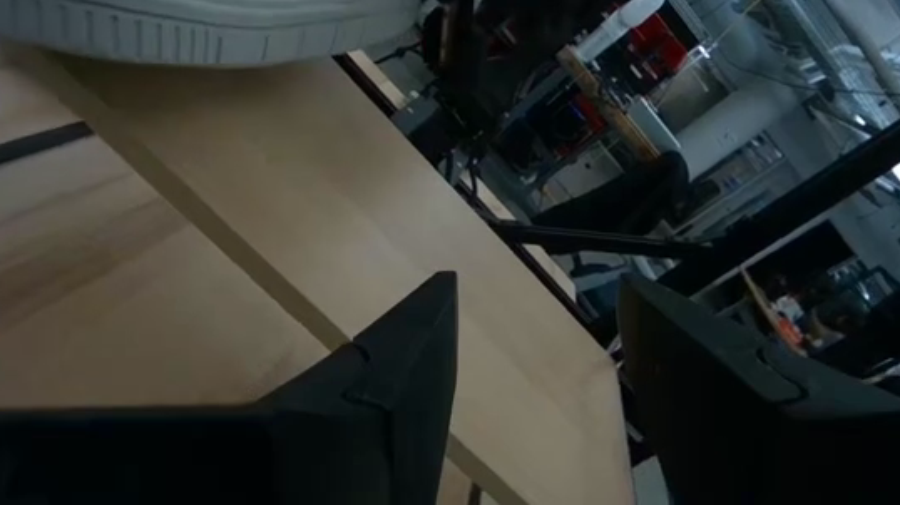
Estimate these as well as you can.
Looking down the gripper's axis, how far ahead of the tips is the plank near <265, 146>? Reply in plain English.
The plank near <265, 146> is 150 mm ahead.
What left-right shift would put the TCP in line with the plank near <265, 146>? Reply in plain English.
It comes to 116 mm left.
